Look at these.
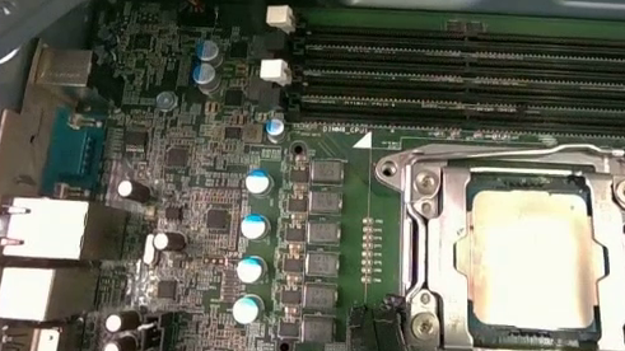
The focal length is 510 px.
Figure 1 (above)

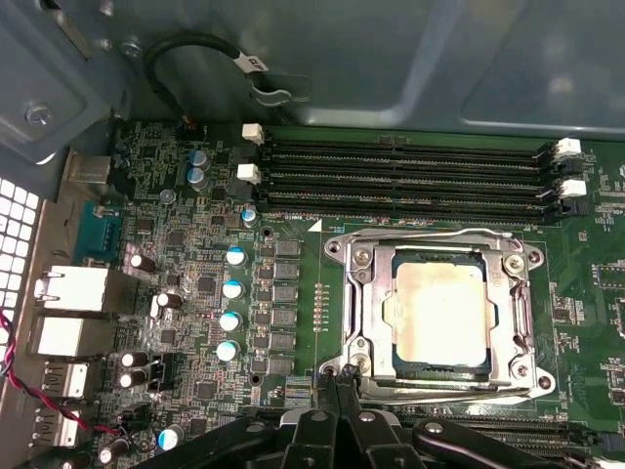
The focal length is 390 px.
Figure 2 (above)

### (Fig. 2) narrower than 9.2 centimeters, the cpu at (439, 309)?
yes

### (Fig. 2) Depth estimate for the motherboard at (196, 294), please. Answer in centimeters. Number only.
17.9

